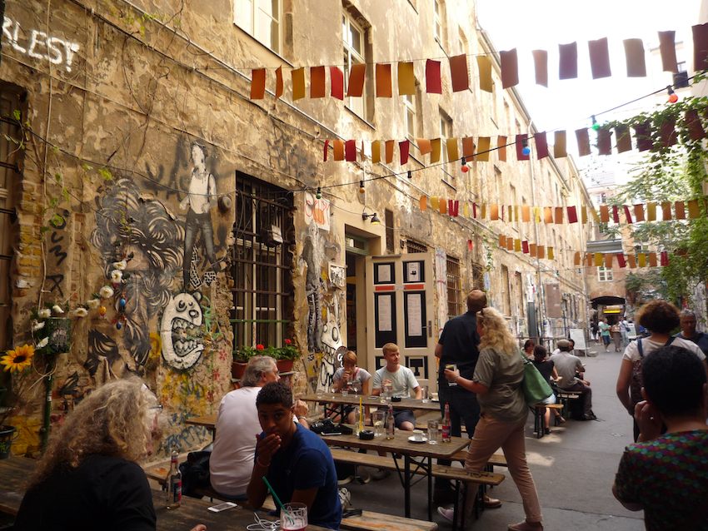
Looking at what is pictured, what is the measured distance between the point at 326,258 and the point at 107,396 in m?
6.39

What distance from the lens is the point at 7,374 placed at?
3.99 meters

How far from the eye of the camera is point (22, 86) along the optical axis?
4.20 m

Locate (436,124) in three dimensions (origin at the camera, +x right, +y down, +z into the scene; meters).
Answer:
(2.19, -3.77, 13.59)

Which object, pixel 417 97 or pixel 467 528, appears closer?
pixel 467 528

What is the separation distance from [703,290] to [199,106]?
15200 mm

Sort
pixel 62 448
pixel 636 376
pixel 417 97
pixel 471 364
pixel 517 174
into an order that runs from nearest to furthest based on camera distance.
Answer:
pixel 62 448
pixel 636 376
pixel 471 364
pixel 417 97
pixel 517 174

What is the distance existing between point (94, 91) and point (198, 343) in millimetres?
2761

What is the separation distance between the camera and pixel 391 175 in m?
10.5

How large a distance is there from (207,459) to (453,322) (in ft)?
9.43

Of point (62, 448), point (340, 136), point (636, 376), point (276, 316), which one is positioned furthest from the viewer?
point (340, 136)

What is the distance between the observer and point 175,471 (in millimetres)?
2814

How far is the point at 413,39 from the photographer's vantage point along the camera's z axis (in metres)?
12.5

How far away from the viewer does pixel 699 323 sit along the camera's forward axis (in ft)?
54.9

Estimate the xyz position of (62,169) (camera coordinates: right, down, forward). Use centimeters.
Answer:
(-256, -85, 447)

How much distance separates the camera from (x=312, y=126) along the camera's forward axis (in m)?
8.20

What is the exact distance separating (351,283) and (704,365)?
9003 millimetres

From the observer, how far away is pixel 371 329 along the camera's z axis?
33.3 feet

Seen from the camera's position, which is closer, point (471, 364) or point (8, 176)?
point (8, 176)

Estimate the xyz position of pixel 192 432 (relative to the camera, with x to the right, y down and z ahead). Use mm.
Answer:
(-1758, 1822, 5547)

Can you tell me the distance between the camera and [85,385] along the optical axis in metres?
4.46

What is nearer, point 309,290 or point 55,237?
point 55,237

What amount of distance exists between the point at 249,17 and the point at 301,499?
674 centimetres
